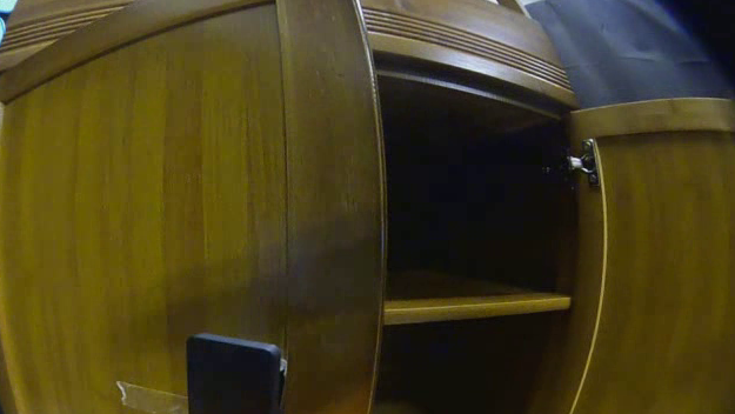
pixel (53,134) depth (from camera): 6.3 inches.
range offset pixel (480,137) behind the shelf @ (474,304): 7.0 inches.
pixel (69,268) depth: 6.0 inches.
